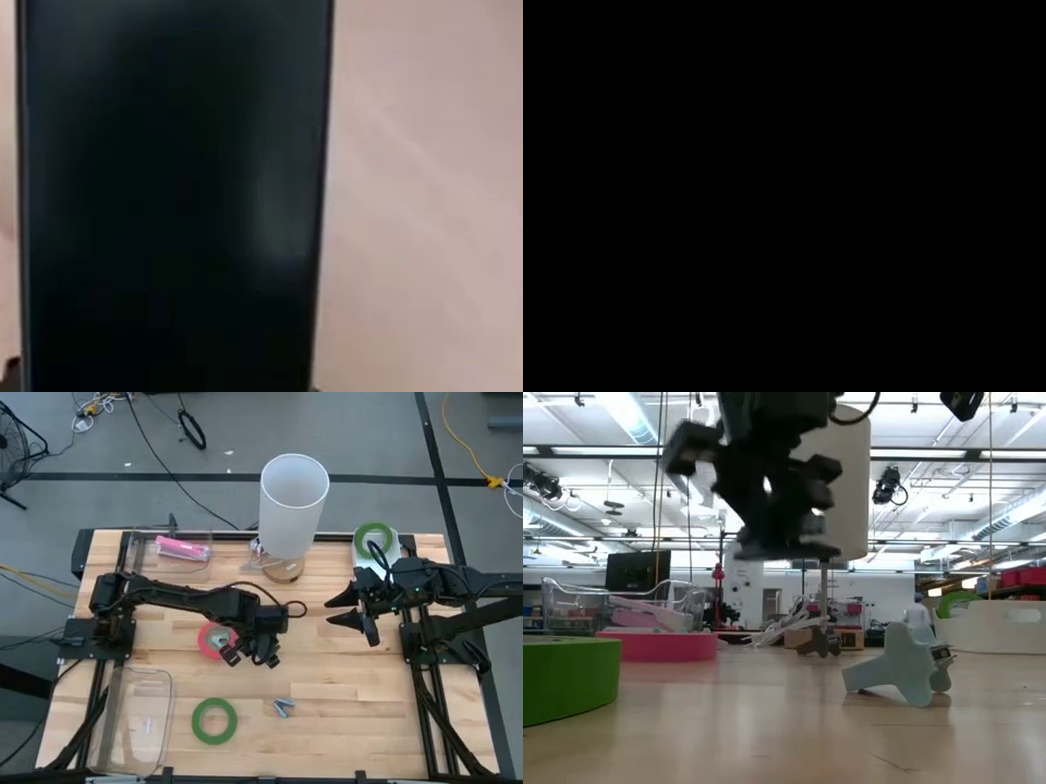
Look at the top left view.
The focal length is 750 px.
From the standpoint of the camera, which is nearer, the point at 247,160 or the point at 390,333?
the point at 247,160

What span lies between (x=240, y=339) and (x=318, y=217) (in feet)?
0.045

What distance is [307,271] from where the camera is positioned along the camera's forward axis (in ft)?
0.241

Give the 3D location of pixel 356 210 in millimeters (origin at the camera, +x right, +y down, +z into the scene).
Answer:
(23, 4, 202)

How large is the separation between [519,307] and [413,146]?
48 millimetres

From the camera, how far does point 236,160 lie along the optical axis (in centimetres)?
7.1

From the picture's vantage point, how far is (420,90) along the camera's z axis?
0.667 feet

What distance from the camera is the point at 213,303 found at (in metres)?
0.072

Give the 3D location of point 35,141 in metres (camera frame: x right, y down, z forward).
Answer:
(-0.021, -0.005, 0.068)

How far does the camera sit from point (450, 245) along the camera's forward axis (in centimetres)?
20.4

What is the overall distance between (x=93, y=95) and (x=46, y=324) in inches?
0.88

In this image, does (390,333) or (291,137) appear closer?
(291,137)

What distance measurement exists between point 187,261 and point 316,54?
0.072 feet

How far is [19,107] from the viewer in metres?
0.068

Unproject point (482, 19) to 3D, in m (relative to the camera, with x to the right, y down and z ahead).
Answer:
(0.052, -0.042, 0.204)

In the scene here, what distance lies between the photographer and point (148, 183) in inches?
2.75

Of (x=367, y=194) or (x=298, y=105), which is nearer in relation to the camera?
(x=298, y=105)

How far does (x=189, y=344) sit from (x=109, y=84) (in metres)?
0.026

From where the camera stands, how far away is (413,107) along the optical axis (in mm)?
203

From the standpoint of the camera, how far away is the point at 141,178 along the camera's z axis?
0.229 ft

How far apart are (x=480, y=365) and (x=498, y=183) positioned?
0.046m
